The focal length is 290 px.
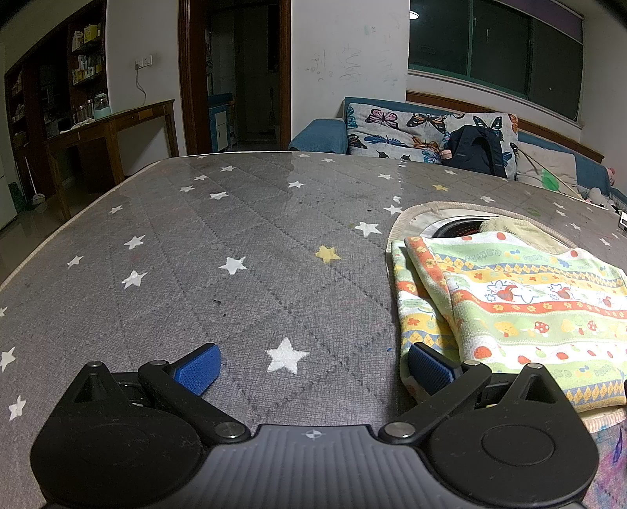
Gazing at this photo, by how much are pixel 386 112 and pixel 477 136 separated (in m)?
0.56

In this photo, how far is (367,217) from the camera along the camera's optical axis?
285 mm

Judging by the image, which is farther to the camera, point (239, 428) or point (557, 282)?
point (557, 282)

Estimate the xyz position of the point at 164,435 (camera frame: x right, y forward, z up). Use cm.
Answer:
(-3.4, 5.3, -3.7)

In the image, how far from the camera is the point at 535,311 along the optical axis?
6.04 inches

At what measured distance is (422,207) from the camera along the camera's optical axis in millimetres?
312

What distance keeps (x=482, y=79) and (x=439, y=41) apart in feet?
1.66

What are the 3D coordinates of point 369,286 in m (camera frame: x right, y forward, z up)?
(0.037, 0.202, -0.008)

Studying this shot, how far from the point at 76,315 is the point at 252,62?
3855mm

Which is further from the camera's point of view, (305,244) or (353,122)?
(353,122)

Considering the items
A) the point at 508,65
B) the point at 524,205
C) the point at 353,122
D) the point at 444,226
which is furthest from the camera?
the point at 508,65

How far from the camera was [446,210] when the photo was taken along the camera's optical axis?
1.020ft

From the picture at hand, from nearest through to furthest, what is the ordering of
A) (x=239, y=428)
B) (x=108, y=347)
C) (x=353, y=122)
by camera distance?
(x=239, y=428) < (x=108, y=347) < (x=353, y=122)

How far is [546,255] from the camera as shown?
203 millimetres

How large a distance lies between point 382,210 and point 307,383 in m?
0.22

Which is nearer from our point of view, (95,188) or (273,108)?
(95,188)

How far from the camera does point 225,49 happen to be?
9.113ft

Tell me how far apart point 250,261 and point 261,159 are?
0.30 meters

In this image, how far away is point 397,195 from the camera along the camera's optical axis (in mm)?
338

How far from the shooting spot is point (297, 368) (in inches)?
5.81

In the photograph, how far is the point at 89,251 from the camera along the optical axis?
0.796 feet

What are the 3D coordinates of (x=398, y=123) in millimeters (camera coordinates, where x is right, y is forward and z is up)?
(468, 1462, 853)

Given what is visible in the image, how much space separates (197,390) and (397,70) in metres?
1.99
